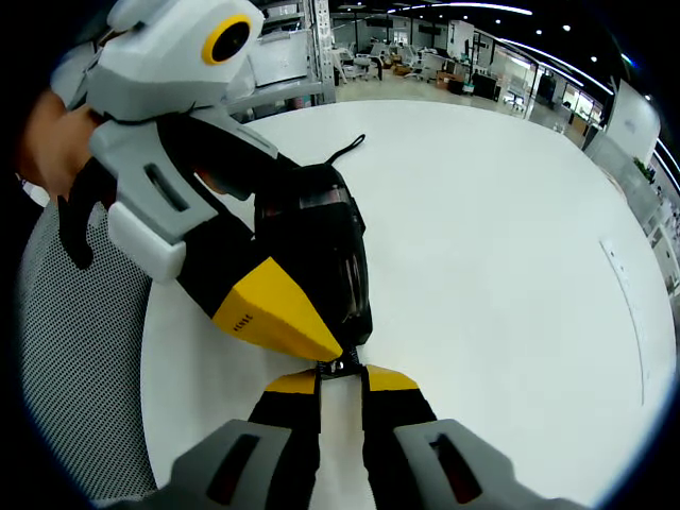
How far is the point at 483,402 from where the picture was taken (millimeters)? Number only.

102

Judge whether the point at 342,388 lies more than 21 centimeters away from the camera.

No.

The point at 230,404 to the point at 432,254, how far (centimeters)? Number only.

18.2

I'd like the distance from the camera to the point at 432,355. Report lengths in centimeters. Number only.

12.4

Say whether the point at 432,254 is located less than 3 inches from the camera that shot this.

No.

